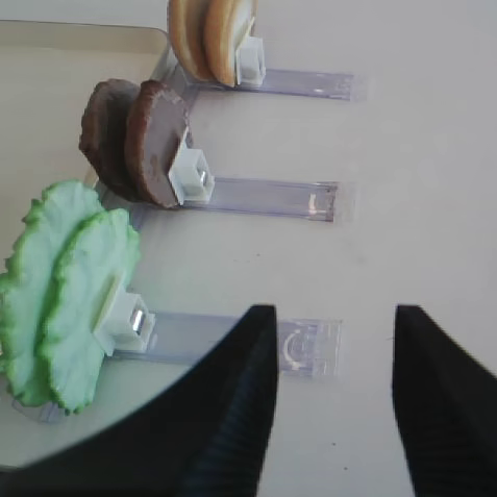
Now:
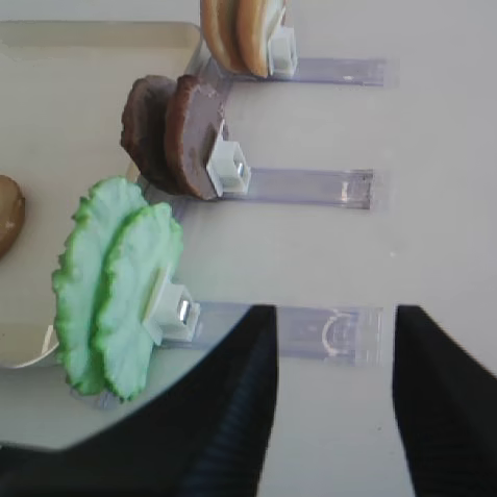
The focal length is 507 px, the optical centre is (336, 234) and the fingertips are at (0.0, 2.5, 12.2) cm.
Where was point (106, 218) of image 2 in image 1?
[59, 221]
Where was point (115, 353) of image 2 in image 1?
[62, 363]
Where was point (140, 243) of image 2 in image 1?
[94, 249]
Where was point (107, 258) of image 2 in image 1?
[58, 263]
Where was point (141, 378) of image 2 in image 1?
[89, 390]
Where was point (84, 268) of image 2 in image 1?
[33, 272]
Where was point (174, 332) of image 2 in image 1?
[127, 343]
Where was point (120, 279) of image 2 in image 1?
[71, 286]
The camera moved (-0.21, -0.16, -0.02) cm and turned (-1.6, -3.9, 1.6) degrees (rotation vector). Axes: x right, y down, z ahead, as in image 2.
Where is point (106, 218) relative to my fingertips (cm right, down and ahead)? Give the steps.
Match in image 1: (59, 221)
Lens distortion: small
With the camera's turn undone = (59, 221) rotated by (1.6, 3.9, -1.6) degrees = (102, 215)
Parallax in x = 102 - 106 = -4 px, too small to triangulate
Estimated depth ~ 26.3 cm
Right of the camera = (x - centre x) * depth / focal length = (106 - 336) * 26.3 / 507 = -11.9 cm
Down from the camera = (y - centre y) * depth / focal length = (218 - 234) * 26.3 / 507 = -0.8 cm
From the fingertips = (right, down, depth) - fingertips = (-11.9, -0.8, 26.3) - (0.0, 2.5, 12.2) = (-11.9, -3.3, 14.1) cm
Between the fingers? no
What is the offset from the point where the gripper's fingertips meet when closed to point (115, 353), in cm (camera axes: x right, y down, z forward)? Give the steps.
Match in image 1: (62, 363)
Lens distortion: small
With the camera's turn undone = (62, 363) rotated by (1.6, 3.9, -1.6) degrees = (110, 351)
Parallax in x = 110 - 115 = -5 px, too small to triangulate
Estimated depth ~ 26.8 cm
Right of the camera = (x - centre x) * depth / focal length = (115 - 336) * 26.8 / 507 = -11.7 cm
Down from the camera = (y - centre y) * depth / focal length = (353 - 234) * 26.8 / 507 = 6.3 cm
From the fingertips = (right, down, depth) - fingertips = (-11.7, 6.3, 26.8) - (0.0, 2.5, 12.2) = (-11.7, 3.8, 14.6) cm
Between the fingers? no
